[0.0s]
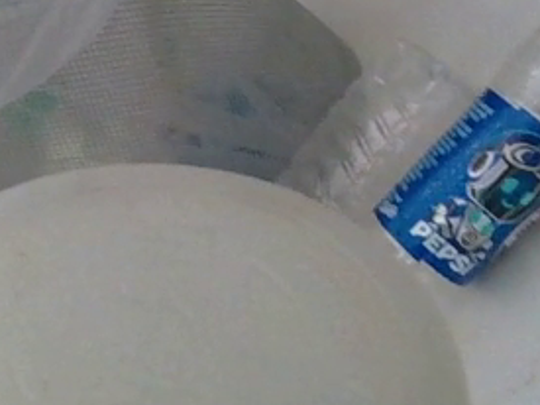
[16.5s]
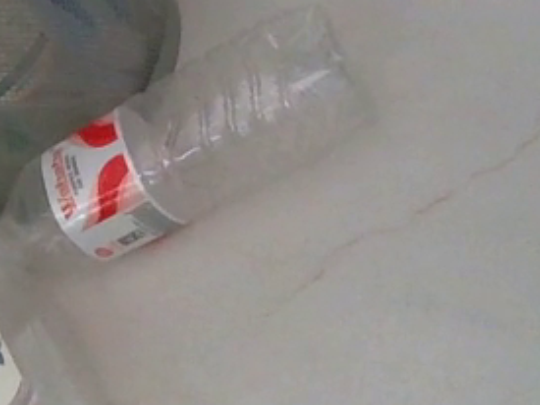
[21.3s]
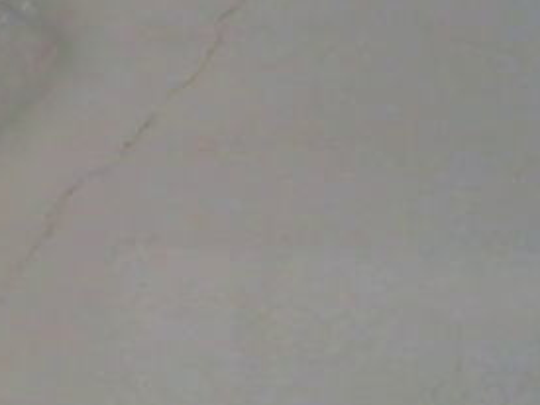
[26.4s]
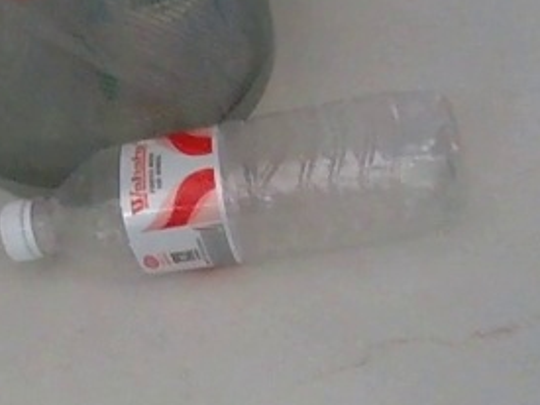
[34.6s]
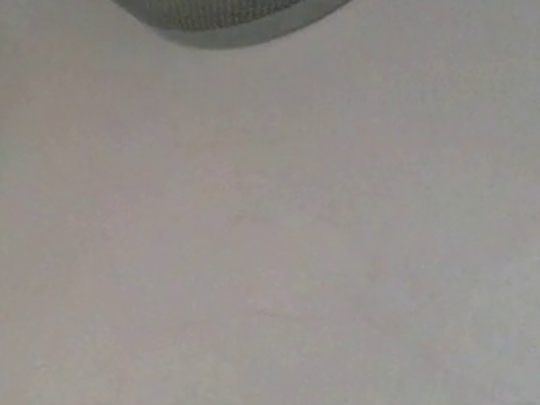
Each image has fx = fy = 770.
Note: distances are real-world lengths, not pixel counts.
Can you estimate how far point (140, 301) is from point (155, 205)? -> 4.8 cm
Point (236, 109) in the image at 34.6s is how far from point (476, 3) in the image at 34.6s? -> 11.0 cm
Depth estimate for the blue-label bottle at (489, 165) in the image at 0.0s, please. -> 35.8 cm
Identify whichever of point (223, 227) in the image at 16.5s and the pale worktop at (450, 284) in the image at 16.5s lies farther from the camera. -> Point (223, 227) in the image at 16.5s
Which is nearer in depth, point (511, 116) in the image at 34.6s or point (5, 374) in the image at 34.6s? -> Point (511, 116) in the image at 34.6s
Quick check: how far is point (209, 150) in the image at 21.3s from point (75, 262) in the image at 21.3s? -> 7.4 cm
